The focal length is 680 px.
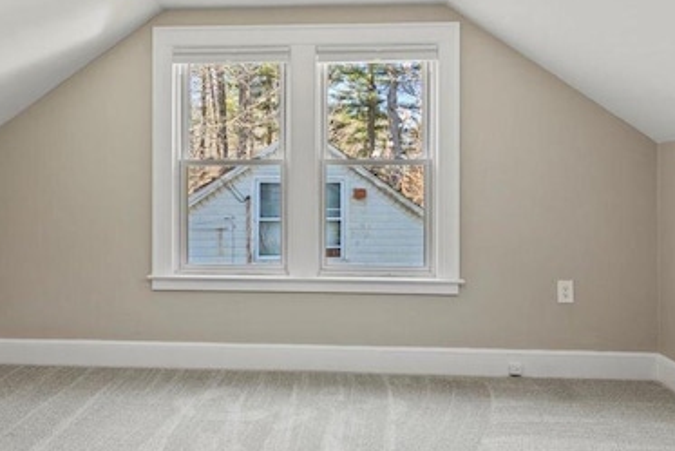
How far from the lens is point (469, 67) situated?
12.6 ft

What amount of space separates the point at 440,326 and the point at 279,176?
49.5 inches

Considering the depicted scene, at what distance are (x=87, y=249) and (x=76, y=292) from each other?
26cm

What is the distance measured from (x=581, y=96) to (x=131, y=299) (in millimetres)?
2791

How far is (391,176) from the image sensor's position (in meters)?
4.00

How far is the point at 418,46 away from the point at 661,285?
1.86 meters

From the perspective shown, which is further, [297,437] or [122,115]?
[122,115]

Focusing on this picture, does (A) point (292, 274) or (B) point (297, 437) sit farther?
(A) point (292, 274)

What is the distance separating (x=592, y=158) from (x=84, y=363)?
3.10 meters

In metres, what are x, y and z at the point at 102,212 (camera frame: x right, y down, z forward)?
(-1.38, -0.07, 3.90)

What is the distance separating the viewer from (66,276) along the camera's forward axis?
3919 millimetres

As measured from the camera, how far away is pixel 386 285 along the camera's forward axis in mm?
3903

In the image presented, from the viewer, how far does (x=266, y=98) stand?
3.98 m

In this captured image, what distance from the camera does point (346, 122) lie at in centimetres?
398

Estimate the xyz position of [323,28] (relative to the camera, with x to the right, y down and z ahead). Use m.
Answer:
(-0.08, -1.12, 3.82)

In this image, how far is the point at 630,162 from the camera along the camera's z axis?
386 centimetres

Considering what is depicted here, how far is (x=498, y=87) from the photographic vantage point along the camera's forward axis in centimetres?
384

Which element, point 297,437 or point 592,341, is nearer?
point 297,437

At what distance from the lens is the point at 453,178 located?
3.88m

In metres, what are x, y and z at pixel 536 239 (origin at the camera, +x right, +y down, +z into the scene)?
(1.10, 0.07, 3.89)

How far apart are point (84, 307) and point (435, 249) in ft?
6.78
